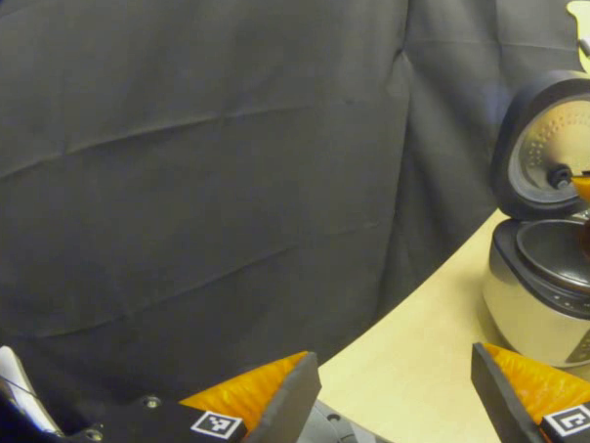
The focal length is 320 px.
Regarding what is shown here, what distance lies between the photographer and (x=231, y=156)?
0.701 meters

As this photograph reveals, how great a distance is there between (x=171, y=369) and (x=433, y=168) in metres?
1.101

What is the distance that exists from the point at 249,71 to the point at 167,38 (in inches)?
8.79

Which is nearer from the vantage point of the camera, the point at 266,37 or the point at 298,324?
the point at 266,37

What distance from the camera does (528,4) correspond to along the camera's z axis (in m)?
0.500

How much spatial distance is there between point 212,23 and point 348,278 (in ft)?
3.024

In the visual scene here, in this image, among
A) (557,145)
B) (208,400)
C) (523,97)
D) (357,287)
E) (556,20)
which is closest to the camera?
(208,400)

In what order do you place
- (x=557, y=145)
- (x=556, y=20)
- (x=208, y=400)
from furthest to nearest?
(x=556, y=20)
(x=557, y=145)
(x=208, y=400)

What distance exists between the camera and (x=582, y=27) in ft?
1.363

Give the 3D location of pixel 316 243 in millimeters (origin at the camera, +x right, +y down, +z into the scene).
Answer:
(59, 74, 905)

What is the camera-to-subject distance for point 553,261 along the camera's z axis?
0.379m

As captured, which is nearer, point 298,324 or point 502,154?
point 502,154

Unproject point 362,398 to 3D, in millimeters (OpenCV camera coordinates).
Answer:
(71, 279, 363)

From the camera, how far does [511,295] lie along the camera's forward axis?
0.329 metres

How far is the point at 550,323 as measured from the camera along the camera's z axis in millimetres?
253

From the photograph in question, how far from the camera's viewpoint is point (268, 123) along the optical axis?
2.349 ft

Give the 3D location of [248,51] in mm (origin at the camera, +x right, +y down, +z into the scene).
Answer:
(-138, -430, 622)

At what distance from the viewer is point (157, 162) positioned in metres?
0.617

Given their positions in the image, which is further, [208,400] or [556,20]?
[556,20]

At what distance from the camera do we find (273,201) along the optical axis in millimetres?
794

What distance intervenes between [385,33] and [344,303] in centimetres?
101.7

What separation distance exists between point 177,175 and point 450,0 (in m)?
0.980

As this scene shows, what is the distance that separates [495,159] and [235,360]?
91.7cm
